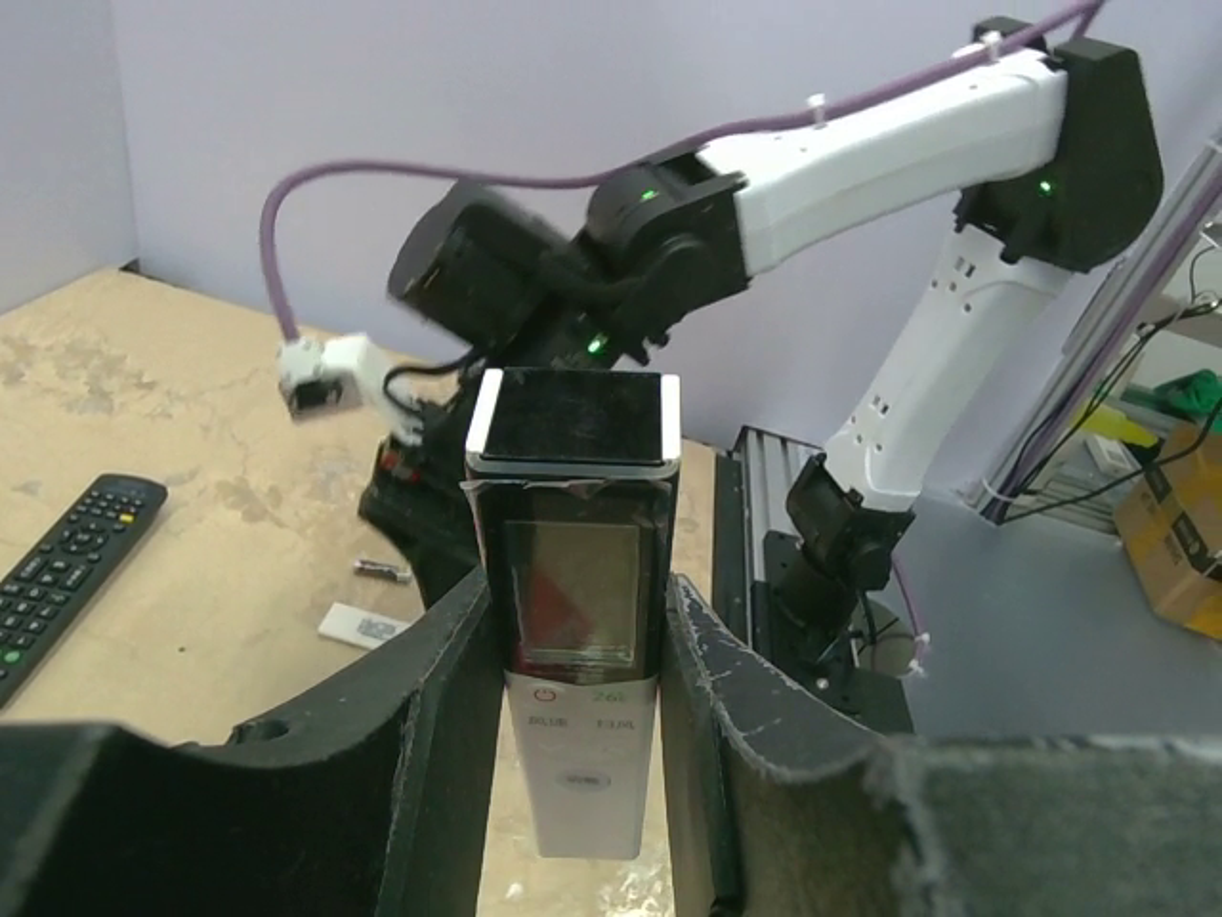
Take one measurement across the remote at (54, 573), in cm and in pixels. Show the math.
Actual span ≈ 5.1 cm
Edges: (29, 553), (89, 601)
Span in pixels = √((89 - 29)² + (601 - 553)²) = 77 px
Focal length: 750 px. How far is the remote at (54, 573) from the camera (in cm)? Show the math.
Distance from the camera = focal length × actual span / span in pixels = 750 × 5.1 / 77 = 49.7 cm
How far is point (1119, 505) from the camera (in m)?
0.905
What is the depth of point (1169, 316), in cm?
77.0
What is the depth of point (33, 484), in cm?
54.1
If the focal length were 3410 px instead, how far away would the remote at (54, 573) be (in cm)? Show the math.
Distance from the camera = focal length × actual span / span in pixels = 3410 × 5.1 / 77 = 225.9 cm
